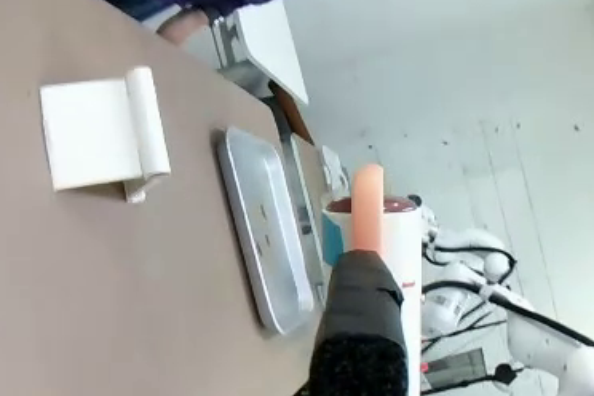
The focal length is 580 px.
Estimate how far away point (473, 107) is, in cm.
370.4
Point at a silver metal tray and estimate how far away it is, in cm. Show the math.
Location: (251, 163)
Edges: (242, 131), (292, 329)
Size in pixels = √((292 - 242)² + (329 - 131)²) = 204 px
Real size ≈ 36.5 cm
Distance from the camera = focal length · real size / size in pixels = 580 · 36.5 / 204 = 103.8 cm
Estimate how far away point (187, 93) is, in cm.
85.3
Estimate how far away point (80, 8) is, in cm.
58.1
